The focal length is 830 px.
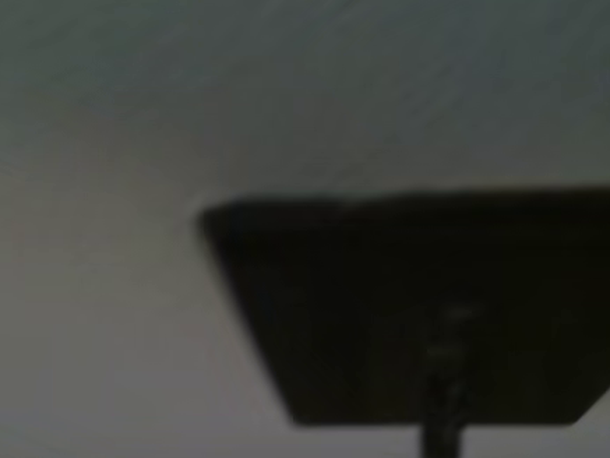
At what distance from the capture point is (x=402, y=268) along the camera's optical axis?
0.121 meters

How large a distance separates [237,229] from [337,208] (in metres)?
0.014

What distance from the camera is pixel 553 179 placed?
10.9 centimetres

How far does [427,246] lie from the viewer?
11.6 centimetres

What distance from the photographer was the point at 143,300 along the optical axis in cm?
14.1

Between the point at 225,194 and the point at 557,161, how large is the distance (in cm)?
4.3

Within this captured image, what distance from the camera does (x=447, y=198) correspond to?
0.373 ft

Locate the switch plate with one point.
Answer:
(461, 298)

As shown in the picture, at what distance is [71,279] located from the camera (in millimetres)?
134

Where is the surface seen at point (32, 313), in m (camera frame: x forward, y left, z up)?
(0.145, 0.047, -0.015)

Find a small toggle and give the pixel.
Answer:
(441, 401)

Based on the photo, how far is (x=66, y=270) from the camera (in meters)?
0.131

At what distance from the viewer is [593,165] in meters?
0.107

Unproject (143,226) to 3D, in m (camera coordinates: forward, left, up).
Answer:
(0.120, 0.023, 0.000)
